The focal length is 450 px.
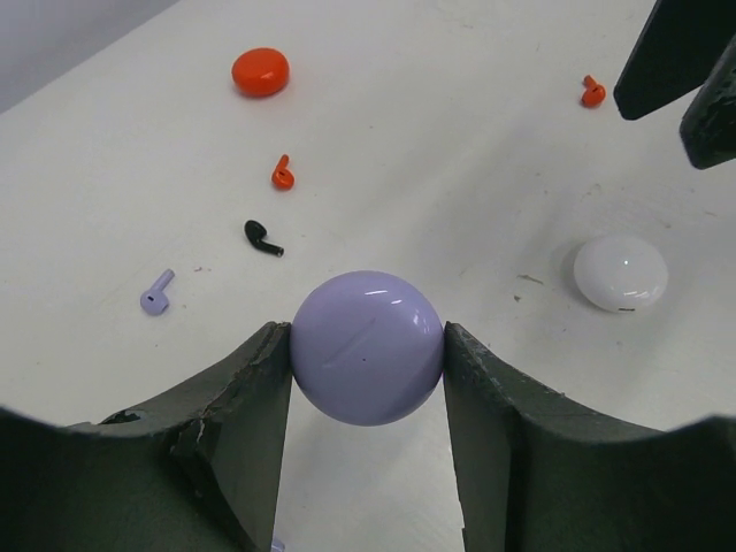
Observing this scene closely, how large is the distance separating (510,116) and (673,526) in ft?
1.15

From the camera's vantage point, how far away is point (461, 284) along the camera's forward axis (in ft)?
0.92

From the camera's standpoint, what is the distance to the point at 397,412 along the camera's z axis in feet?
0.45

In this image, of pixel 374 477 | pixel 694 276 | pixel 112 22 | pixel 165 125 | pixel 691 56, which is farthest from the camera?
pixel 112 22

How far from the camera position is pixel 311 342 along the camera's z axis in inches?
5.28

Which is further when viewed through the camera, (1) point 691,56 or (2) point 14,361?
(2) point 14,361

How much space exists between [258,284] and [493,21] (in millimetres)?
324

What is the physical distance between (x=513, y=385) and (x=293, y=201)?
26.1 centimetres

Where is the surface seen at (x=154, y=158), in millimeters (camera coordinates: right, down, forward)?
(-173, -99, 363)

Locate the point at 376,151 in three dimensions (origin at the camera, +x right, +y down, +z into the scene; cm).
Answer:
(0.6, -9.8, 34.3)

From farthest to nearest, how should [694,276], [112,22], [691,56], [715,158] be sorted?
1. [112,22]
2. [694,276]
3. [691,56]
4. [715,158]

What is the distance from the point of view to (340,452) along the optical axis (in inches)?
9.39

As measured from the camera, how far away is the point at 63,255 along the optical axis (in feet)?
1.06

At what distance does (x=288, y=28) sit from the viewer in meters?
0.43

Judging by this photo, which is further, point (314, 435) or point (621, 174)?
point (621, 174)

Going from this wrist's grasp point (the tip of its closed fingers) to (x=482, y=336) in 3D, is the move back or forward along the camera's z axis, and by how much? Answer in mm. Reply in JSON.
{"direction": "forward", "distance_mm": 113}

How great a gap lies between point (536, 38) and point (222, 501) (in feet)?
1.43

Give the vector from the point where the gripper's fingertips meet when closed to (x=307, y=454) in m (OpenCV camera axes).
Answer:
(-0.033, 0.075, 0.090)

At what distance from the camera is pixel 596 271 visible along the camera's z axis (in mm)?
258

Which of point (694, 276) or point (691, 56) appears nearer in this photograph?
point (691, 56)

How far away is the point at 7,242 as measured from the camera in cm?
33.5

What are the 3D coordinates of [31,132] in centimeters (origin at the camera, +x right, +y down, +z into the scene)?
(-29.8, -13.1, 39.5)

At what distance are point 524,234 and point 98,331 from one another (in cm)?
28.4

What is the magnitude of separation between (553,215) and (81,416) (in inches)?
12.55

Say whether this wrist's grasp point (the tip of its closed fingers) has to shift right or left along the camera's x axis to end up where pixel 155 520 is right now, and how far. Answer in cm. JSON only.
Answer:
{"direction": "left", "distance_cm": 2.9}

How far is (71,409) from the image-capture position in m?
0.27

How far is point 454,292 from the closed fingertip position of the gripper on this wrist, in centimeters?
13.9
